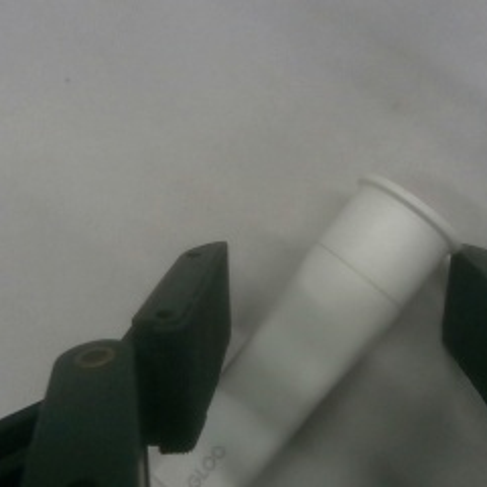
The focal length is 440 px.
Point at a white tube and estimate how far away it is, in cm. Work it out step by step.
Position in the image: (386, 242)
Opposite edges: (261, 324), (338, 381)
Size in the image = √((338 - 261)² + (381 - 324)²) = 96 px
Real size ≈ 2.0 cm
Distance from the camera = focal length · real size / size in the image = 440 · 2.0 / 96 = 9.2 cm
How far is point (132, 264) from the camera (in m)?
0.118
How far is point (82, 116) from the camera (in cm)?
12.4
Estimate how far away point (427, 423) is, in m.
0.106
